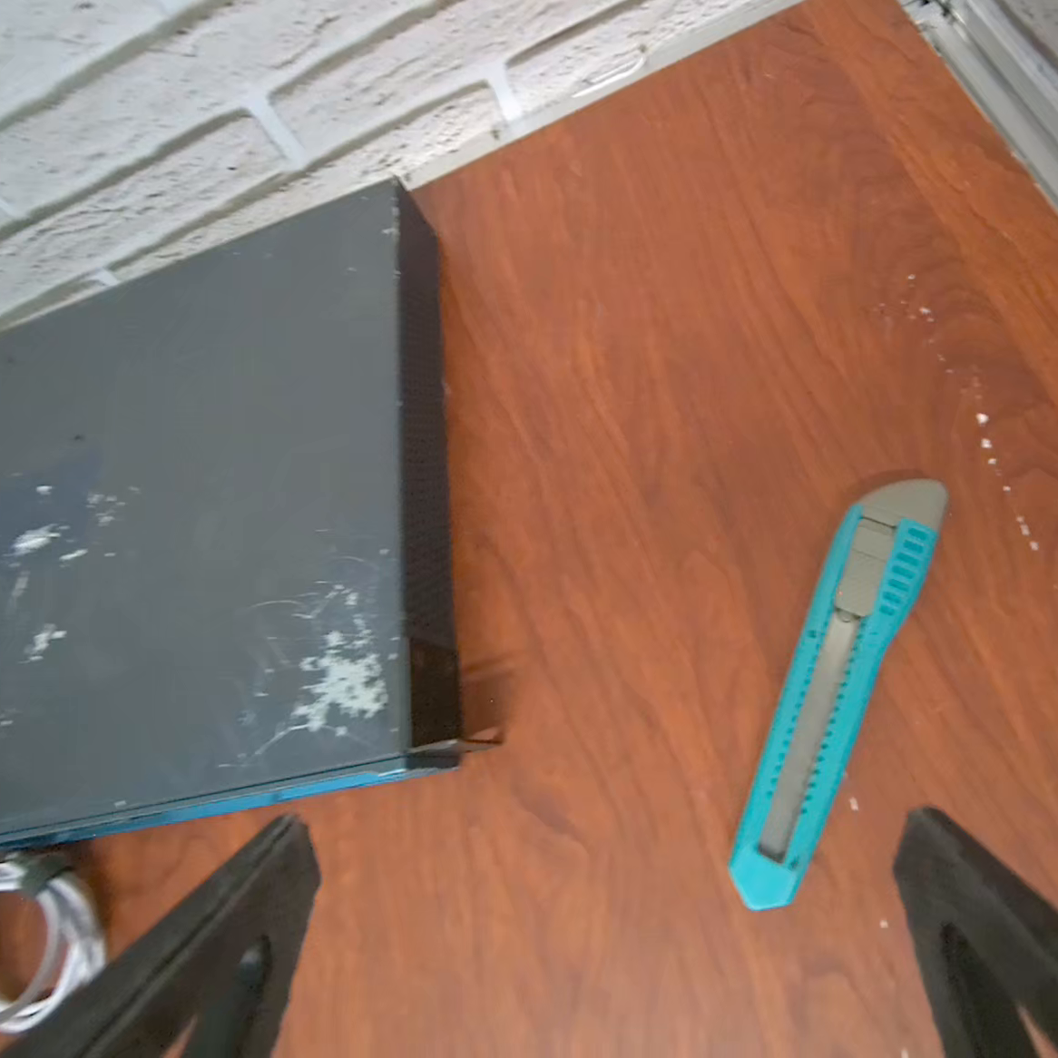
the knife depth value (cm): 23.0
object width the knife (cm): 3.0
